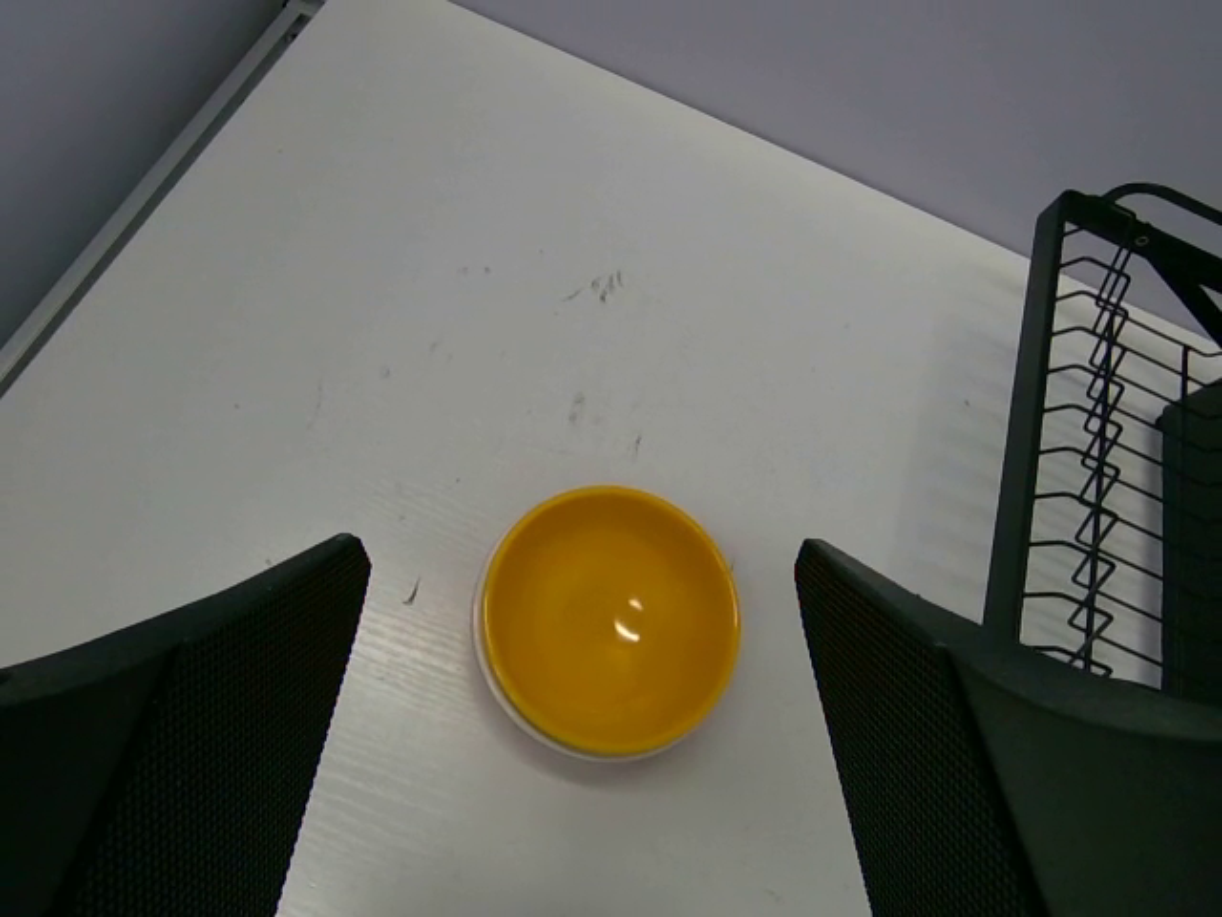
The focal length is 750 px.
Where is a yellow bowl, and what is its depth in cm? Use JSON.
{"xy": [608, 602], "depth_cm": 34.1}
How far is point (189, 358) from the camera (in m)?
0.385
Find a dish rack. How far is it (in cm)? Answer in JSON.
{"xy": [1089, 545], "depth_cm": 44.9}
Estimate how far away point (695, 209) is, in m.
0.491
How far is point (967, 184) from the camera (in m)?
0.509
